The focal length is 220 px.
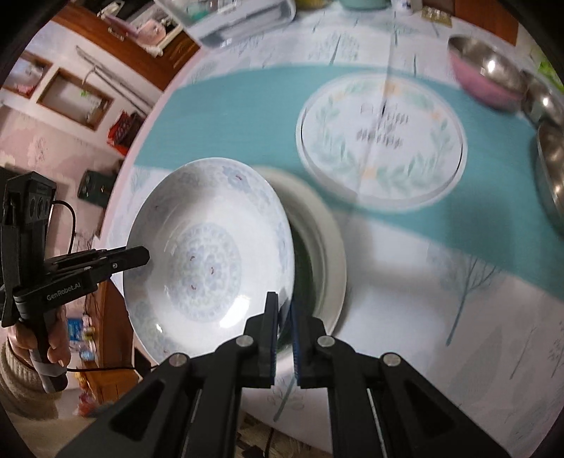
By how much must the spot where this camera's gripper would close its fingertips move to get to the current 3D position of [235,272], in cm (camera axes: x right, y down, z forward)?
(-3.5, -1.5, 2.2)

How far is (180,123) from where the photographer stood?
33.9 cm

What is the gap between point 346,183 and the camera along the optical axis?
0.20 metres

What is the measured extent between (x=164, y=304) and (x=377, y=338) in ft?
0.64

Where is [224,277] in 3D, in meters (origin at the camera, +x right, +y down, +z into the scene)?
(-0.043, 0.026, 0.154)

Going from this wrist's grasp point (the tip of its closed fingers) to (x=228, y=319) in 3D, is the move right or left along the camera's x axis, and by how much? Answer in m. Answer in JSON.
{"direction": "left", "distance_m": 0.042}

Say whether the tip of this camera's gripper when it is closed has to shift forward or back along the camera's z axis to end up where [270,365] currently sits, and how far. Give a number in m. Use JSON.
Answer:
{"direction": "back", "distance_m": 0.062}

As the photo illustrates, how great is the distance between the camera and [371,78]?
0.677 ft

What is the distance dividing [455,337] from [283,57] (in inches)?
18.14

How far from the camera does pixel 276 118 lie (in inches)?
9.76

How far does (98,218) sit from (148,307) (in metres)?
1.56

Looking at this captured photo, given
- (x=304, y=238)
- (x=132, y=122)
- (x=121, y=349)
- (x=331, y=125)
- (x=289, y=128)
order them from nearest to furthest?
(x=304, y=238) → (x=331, y=125) → (x=289, y=128) → (x=132, y=122) → (x=121, y=349)

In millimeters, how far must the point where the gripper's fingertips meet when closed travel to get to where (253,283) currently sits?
28

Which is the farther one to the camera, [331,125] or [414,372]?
[331,125]

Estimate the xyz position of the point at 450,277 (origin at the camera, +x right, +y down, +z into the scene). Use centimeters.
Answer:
(15.0, 3.1, 14.9)

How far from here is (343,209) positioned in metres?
0.20

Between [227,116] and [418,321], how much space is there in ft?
1.19

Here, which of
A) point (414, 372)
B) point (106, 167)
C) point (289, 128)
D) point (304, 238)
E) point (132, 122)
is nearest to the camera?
point (414, 372)

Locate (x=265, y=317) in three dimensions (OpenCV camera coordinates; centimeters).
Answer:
(-0.8, 3.4, 9.4)

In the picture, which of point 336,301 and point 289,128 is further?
point 289,128

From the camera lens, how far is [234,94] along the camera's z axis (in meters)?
0.29

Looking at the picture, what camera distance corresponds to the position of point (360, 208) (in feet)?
0.63

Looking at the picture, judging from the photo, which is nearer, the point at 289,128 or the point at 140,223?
the point at 140,223

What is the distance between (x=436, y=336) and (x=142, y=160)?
0.57m

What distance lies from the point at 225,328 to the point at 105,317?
1.82 meters

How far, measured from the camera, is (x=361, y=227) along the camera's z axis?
189 mm

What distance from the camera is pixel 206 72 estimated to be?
14.08 inches
